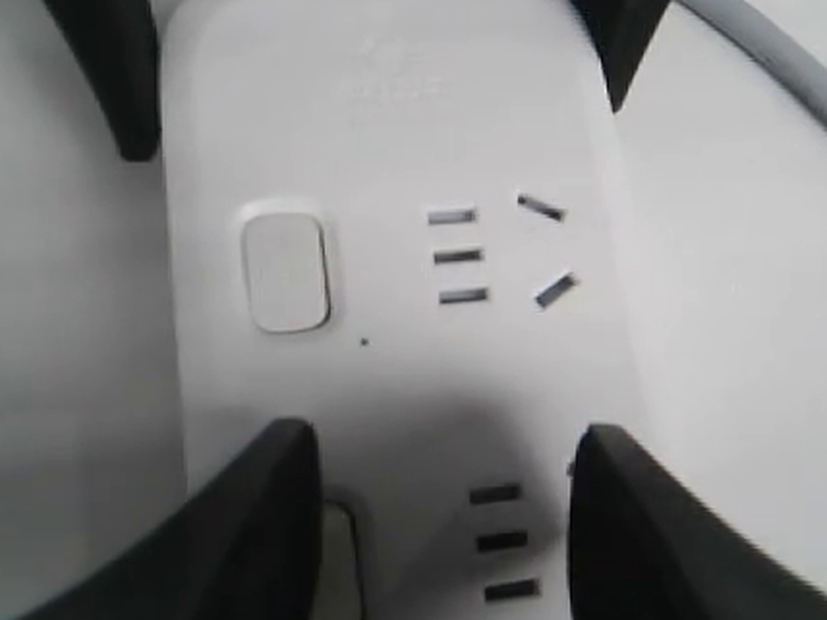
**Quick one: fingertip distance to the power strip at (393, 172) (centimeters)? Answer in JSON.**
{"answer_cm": 5.4}

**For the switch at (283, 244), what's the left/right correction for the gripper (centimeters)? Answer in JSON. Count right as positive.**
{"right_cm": -2.3}

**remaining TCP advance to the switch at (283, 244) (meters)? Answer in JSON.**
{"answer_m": 0.029}

